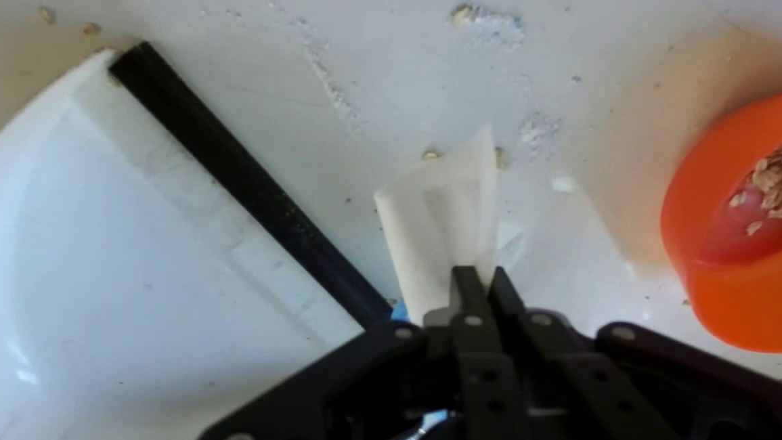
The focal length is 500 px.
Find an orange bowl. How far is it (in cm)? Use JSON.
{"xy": [748, 273], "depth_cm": 24.6}
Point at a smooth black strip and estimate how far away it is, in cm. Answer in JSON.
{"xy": [140, 70], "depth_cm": 19.7}
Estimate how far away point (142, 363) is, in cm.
27.7
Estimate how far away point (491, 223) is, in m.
0.154
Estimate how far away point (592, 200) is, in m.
0.236
